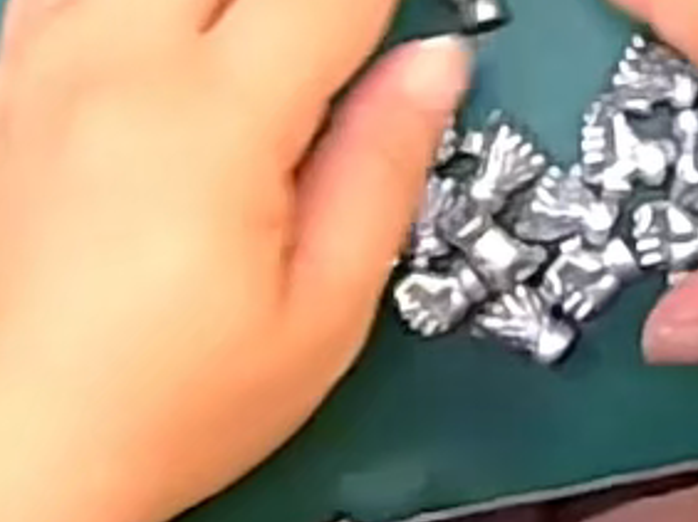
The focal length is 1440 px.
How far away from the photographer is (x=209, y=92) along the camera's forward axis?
0.219 meters

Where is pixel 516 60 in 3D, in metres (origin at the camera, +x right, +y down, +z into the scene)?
(0.033, -0.040, 0.282)

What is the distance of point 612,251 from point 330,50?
7.3 cm

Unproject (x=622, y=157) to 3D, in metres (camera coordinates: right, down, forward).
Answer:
(0.051, -0.020, 0.270)

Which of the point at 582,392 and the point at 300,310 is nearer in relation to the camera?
the point at 300,310

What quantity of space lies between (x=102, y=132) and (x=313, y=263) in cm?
4.1

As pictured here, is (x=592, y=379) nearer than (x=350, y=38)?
No

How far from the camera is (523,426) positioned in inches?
11.25

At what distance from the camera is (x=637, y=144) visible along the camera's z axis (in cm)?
27.0

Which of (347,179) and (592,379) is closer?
(347,179)

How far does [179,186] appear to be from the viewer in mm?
218

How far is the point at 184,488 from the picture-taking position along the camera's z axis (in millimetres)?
243

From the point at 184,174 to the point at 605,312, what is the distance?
100 mm

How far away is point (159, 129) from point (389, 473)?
0.100 meters

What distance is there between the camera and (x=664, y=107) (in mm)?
269

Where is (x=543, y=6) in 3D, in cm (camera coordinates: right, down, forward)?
(3.8, -5.0, 28.0)

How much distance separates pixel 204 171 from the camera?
21.9 cm

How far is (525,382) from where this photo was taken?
0.285 metres

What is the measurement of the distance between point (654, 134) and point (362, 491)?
91mm

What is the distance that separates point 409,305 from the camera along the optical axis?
0.906 feet
